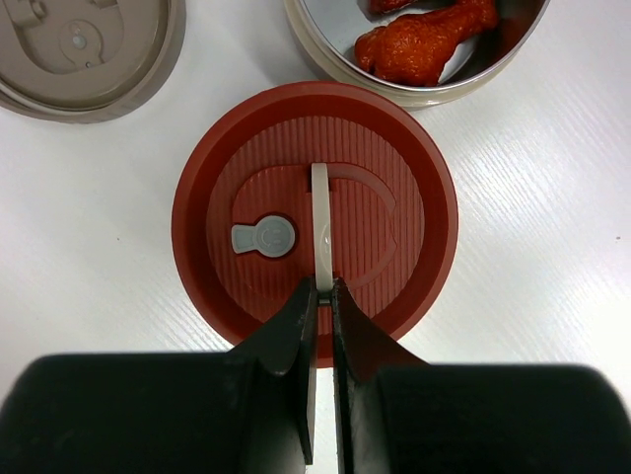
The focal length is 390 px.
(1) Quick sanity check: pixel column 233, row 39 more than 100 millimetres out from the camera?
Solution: yes
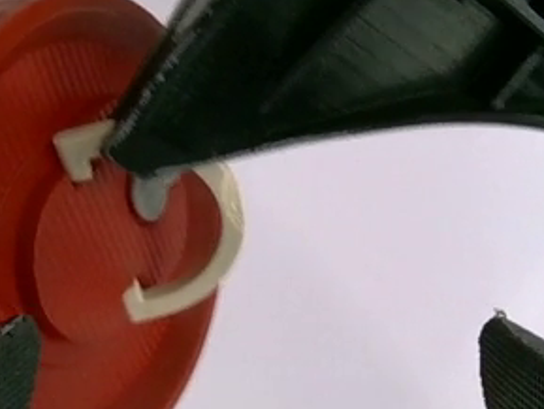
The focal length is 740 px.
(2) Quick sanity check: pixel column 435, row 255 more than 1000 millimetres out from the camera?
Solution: no
